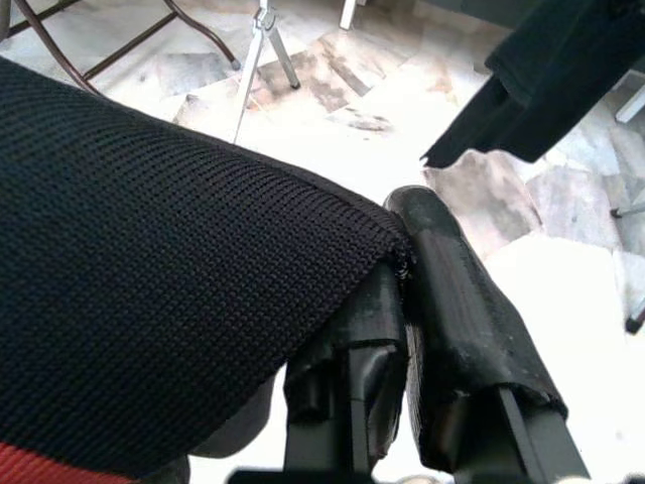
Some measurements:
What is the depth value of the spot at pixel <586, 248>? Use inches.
40.1
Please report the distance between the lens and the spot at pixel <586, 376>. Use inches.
32.5
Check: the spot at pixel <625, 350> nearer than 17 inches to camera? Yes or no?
No
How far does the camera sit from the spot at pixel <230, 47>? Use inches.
50.8
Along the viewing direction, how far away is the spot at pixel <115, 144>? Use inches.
2.5
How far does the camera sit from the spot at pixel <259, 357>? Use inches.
2.2
